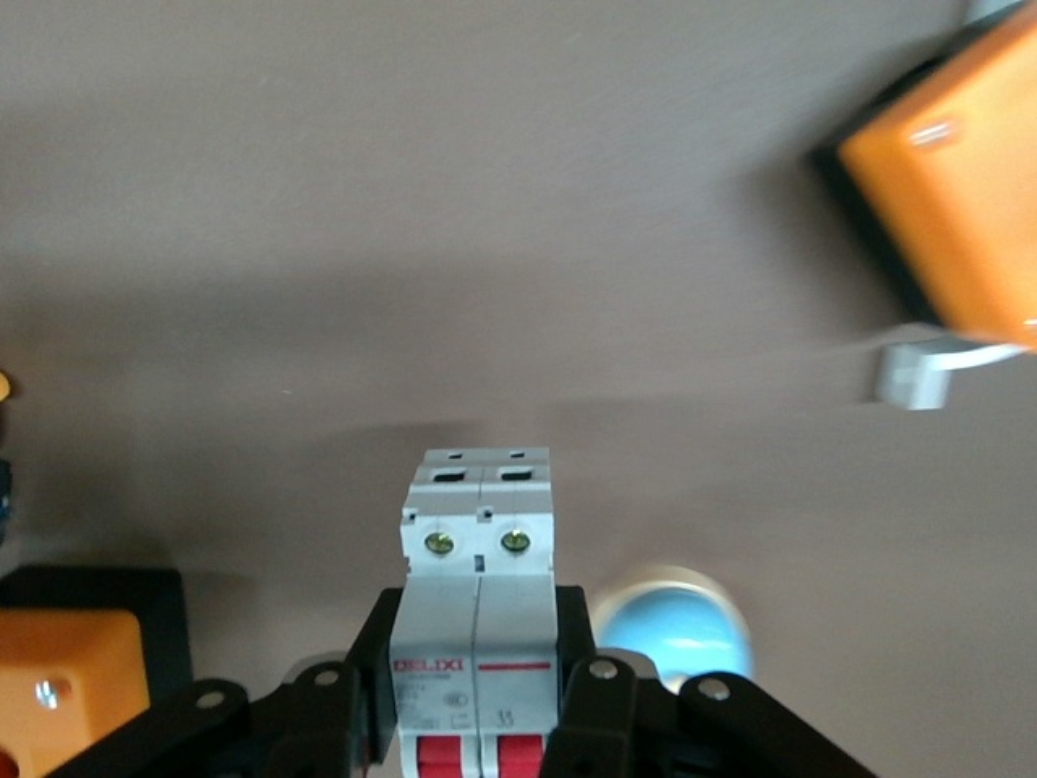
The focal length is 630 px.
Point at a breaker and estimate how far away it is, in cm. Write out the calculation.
Pixel: (473, 655)
Endpoints: (397, 613), (554, 613)
Size in the image = 554 - 397 = 157 px
Real size ≈ 3.5 cm
Depth = focal length × real size / size in the image = 630 × 3.5 / 157 = 14.0 cm
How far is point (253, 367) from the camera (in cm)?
24.0
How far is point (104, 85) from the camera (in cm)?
21.6
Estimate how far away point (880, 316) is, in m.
0.233
